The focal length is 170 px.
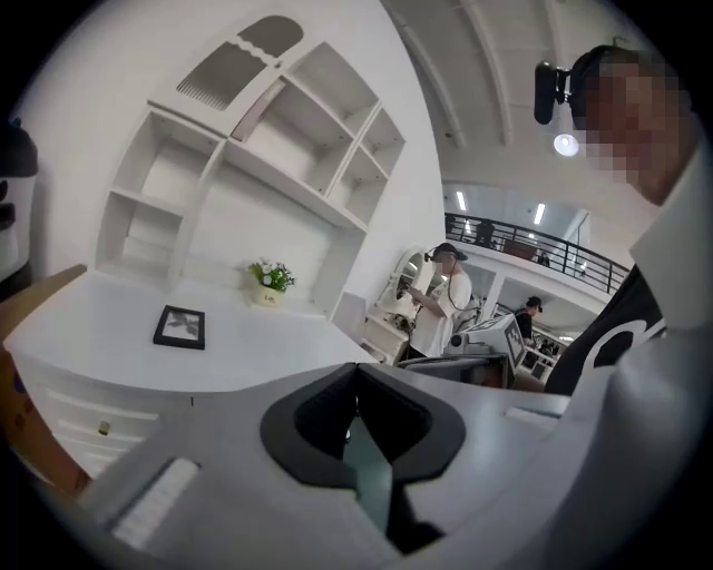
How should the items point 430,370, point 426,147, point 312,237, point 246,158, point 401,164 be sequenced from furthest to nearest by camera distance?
point 426,147, point 401,164, point 312,237, point 246,158, point 430,370

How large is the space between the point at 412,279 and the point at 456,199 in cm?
467.5

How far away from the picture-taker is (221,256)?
641 mm

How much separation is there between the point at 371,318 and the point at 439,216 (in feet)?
5.674

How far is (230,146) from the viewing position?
367 millimetres

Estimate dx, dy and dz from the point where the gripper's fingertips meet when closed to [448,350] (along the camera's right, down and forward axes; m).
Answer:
(0.129, 0.046, 0.113)

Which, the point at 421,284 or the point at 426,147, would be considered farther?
the point at 421,284

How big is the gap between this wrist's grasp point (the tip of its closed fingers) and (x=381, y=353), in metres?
1.352

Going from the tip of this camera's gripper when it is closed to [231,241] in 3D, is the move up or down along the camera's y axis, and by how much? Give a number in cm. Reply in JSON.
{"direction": "up", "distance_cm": 24.8}

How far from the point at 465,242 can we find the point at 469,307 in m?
4.430

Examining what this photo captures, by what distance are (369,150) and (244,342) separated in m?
1.267

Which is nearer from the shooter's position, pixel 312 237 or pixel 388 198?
pixel 312 237

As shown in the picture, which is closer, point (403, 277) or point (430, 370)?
point (430, 370)

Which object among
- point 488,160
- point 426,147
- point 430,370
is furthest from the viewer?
point 488,160

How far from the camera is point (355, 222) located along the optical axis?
791 mm

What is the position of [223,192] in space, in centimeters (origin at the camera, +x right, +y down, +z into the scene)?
(-57.1, -39.4, 55.7)

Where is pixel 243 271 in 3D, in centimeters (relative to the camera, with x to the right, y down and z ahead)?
(-54.8, -6.0, 72.6)

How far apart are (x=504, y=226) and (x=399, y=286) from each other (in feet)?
16.059

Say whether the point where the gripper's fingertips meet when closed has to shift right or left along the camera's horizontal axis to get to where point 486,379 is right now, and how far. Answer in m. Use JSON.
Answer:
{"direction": "right", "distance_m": 0.140}

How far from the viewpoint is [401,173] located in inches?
51.17

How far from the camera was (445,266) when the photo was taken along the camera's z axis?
135.8cm

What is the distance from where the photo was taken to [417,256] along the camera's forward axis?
6.205 ft

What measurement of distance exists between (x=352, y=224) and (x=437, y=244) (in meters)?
1.958

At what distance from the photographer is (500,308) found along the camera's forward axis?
368.3cm

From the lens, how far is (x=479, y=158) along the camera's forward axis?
142.34 inches

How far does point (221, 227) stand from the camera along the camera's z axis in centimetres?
60.3

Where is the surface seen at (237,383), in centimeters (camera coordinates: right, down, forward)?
(-24.0, 20.3, 26.9)
